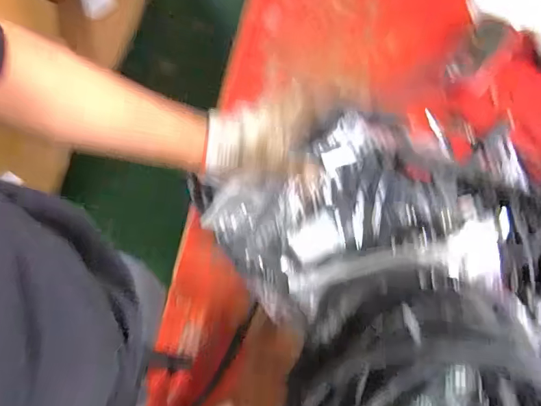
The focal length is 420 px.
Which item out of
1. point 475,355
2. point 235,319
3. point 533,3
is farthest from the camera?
point 533,3

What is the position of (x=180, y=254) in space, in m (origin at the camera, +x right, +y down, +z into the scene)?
(-0.159, 0.091, 0.740)

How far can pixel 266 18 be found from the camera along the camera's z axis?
37.14 inches

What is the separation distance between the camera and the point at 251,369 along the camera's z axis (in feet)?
2.07

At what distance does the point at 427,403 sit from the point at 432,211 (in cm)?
26.6

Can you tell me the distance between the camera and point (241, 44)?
92.5 cm

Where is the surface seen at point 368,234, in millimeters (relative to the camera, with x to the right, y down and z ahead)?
(147, 48, 628)

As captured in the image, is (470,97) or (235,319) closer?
(235,319)

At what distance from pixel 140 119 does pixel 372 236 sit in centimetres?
37.1

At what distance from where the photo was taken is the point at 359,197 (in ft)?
2.10

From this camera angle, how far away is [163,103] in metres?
0.45

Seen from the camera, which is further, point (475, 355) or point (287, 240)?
point (287, 240)

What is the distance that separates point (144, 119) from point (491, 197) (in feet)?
1.69

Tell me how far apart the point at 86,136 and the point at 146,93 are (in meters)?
0.08

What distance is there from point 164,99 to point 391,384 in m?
0.41

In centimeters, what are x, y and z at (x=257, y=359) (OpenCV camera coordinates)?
(-1.9, 23.7, 63.5)

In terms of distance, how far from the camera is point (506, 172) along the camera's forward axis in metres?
0.70

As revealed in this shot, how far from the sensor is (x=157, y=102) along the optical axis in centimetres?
44.8

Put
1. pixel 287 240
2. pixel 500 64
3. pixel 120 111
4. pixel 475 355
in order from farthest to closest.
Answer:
pixel 500 64
pixel 287 240
pixel 475 355
pixel 120 111

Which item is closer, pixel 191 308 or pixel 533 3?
pixel 191 308

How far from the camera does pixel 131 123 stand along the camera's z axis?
0.44 metres

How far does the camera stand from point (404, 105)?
91.1cm

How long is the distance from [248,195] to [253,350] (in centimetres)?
24.0
